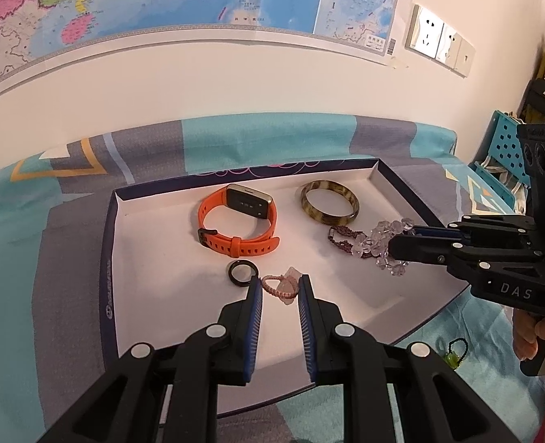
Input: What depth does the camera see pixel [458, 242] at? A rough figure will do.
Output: In camera coordinates, pixel [458, 242] has a depth of 127 mm.
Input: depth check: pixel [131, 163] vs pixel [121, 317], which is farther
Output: Of the pair pixel [131, 163] and pixel [121, 317], the one farther out is pixel [131, 163].
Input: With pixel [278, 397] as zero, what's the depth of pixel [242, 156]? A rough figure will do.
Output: Pixel [242, 156] is farther from the camera than pixel [278, 397] by 204 mm.
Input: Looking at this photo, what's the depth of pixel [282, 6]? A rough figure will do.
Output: In camera coordinates, pixel [282, 6] has a depth of 206 mm.
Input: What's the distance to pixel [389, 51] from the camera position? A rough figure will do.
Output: Seen from the camera, pixel [389, 51] lies at a depth of 290 mm.
